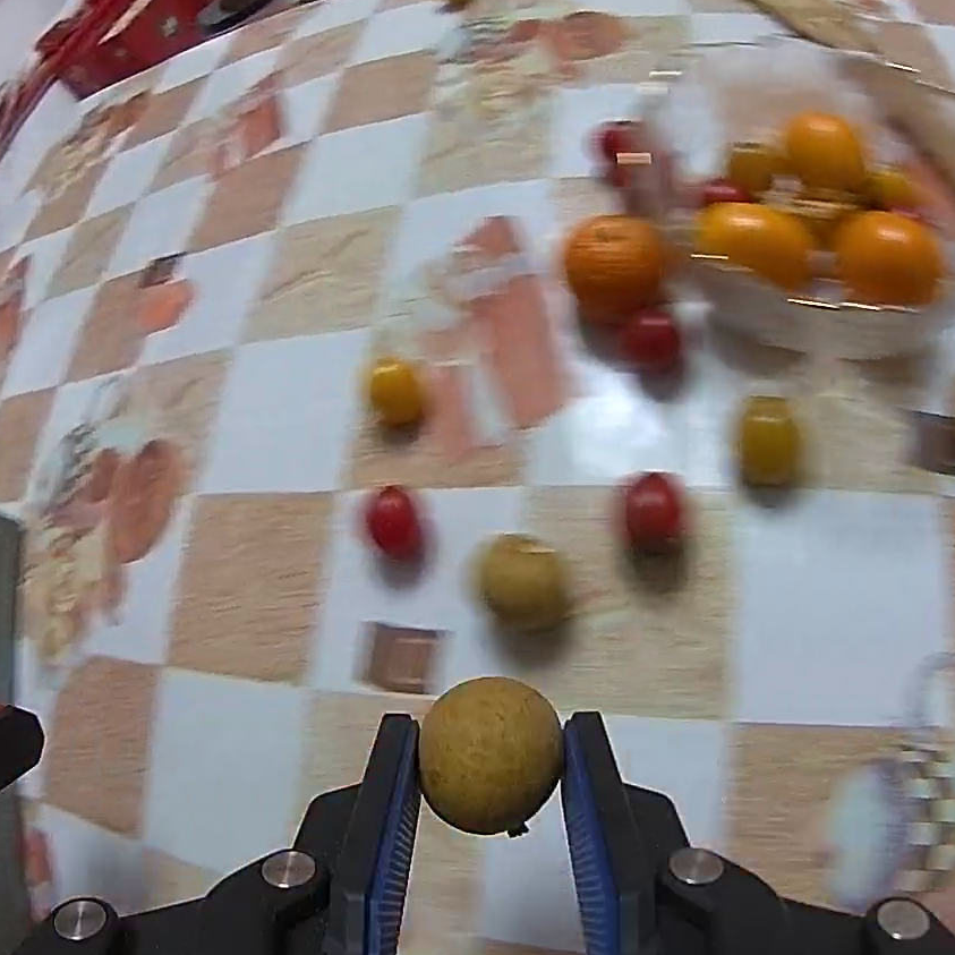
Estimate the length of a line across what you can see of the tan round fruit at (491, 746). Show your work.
True size ~ 2.7 cm
Edge pixels: (491, 678), (491, 834)
Apparent size = 834 - 678 = 156 px
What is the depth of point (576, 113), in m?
0.254
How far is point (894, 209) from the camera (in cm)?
18.0
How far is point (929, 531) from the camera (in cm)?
16.9
